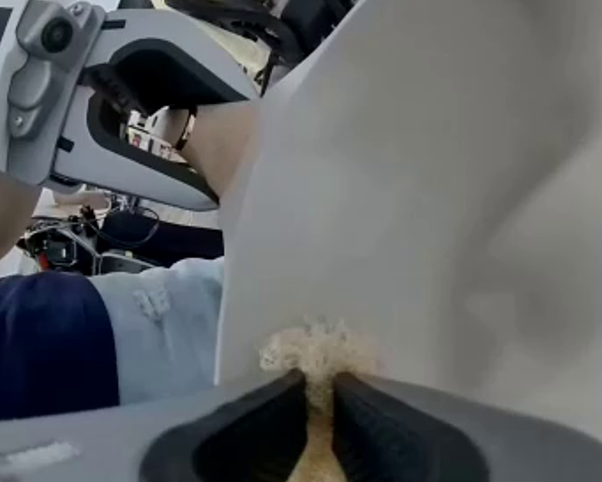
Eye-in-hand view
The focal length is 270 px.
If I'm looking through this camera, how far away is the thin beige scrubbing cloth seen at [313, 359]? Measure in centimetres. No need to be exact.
11
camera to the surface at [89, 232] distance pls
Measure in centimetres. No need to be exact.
96
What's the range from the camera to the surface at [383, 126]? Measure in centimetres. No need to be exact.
12
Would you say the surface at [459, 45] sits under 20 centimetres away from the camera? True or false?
True.
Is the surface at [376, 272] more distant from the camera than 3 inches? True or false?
True.
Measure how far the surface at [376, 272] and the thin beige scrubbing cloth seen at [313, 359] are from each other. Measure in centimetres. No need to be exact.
5
